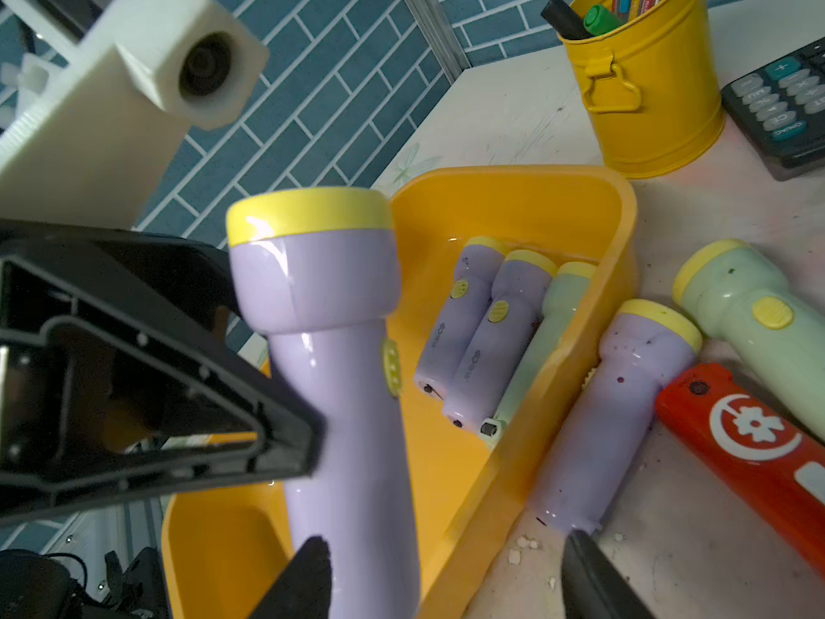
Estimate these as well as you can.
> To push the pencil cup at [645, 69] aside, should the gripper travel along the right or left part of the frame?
right
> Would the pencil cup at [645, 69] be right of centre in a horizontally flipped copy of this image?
no
